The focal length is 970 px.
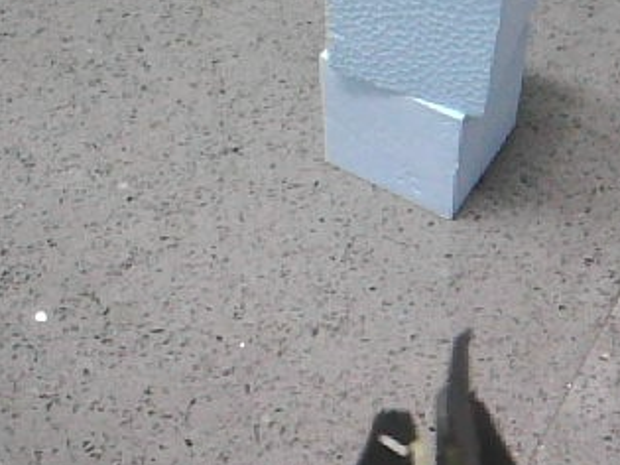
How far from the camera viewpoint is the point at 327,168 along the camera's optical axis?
1.307 ft

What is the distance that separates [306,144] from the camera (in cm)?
40.7

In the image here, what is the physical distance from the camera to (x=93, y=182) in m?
0.400

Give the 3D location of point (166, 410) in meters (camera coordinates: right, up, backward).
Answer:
(-0.048, -0.061, -0.340)

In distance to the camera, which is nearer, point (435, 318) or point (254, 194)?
point (435, 318)

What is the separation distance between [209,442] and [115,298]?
0.069 metres

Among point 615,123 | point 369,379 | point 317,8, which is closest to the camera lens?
point 369,379

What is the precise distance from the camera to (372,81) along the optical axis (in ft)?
1.122

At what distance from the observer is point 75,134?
0.415m

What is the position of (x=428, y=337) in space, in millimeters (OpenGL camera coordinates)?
(43, -38, -350)

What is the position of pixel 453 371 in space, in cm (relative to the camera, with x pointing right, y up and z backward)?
(1.9, -1.8, -12.7)

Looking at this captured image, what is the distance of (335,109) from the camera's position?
37.0cm

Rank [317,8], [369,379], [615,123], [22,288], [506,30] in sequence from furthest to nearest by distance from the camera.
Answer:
[317,8] > [615,123] > [22,288] > [369,379] > [506,30]

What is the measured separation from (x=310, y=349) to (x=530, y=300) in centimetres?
8.4

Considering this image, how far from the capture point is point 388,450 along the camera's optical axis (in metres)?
0.100

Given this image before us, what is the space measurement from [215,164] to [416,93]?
0.336 ft

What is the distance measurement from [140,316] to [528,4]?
17.9 cm

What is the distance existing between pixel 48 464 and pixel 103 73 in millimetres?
178

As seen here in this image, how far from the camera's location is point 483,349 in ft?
1.135

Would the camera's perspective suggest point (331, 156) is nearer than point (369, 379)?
No

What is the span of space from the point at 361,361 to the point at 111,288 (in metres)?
0.097

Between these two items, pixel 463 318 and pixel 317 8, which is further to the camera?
pixel 317 8

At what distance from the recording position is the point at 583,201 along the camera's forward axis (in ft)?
1.253
